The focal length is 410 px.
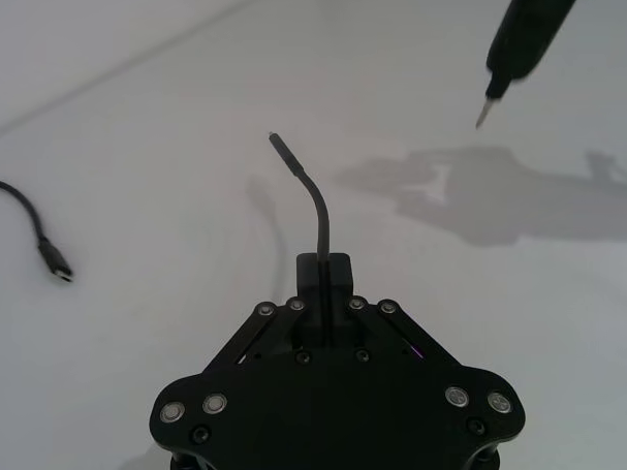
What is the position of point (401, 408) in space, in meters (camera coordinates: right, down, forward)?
(0.021, 0.041, 0.095)

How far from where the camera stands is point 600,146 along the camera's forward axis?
11.23 inches

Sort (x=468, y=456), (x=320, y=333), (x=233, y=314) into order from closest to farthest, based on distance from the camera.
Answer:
1. (x=468, y=456)
2. (x=320, y=333)
3. (x=233, y=314)

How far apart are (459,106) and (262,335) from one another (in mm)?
280

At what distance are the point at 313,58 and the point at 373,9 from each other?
14.6 centimetres

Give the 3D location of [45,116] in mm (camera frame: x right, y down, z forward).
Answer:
(-249, -111, 373)

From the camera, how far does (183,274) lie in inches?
8.91

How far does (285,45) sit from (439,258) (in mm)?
341

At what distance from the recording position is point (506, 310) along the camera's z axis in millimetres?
197

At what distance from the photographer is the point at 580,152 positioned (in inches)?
11.10

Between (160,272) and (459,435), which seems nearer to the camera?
(459,435)

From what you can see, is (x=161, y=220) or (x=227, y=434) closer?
(x=227, y=434)

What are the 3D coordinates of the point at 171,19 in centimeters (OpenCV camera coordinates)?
(-17.0, -25.9, 48.5)

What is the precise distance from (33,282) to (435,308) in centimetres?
22.4

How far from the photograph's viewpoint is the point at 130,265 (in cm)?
23.4

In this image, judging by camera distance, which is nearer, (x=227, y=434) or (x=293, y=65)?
(x=227, y=434)

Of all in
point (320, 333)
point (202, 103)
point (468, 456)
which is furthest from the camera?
point (202, 103)

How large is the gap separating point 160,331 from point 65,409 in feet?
0.17

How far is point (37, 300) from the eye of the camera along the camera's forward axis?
0.726ft

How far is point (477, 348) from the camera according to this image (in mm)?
186

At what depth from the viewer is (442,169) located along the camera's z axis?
0.911 ft

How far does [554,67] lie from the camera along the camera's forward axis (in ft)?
1.23

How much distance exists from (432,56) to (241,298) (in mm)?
333
